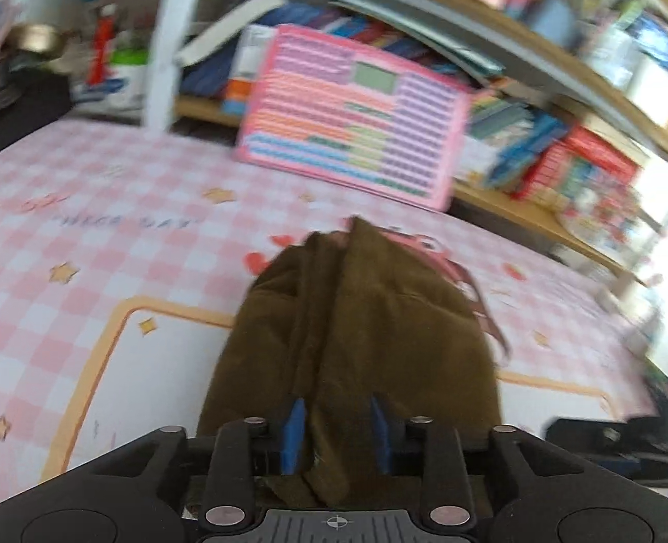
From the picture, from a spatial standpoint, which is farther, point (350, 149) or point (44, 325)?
point (350, 149)

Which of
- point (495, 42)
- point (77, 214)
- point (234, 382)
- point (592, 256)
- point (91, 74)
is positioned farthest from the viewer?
point (592, 256)

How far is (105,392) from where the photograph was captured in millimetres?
195

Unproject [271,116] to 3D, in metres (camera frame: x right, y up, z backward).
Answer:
(-0.084, 0.213, -0.490)

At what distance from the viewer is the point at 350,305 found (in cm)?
22.9

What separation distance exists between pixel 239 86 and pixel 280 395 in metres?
0.473

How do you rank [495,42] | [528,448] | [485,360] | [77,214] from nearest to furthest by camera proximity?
[528,448] < [485,360] < [77,214] < [495,42]

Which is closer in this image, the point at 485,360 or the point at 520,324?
the point at 485,360

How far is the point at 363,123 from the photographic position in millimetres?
515

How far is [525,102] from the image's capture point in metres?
0.558

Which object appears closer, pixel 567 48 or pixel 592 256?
pixel 567 48

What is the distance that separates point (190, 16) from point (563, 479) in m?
0.602

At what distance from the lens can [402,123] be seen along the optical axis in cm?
52.5

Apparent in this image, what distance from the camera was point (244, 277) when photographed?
318 mm

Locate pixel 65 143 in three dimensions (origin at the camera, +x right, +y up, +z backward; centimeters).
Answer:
(-37.1, 18.9, -42.0)

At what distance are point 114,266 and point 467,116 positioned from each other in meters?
0.521

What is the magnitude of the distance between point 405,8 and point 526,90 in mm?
258

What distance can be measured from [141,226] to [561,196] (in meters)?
0.762

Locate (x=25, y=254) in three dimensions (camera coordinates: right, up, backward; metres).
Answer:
(-0.265, 0.023, -0.253)

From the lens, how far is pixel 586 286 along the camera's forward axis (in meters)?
0.586

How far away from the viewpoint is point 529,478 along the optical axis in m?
0.063

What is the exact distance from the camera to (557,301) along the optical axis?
490 mm

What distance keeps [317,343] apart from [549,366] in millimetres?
289
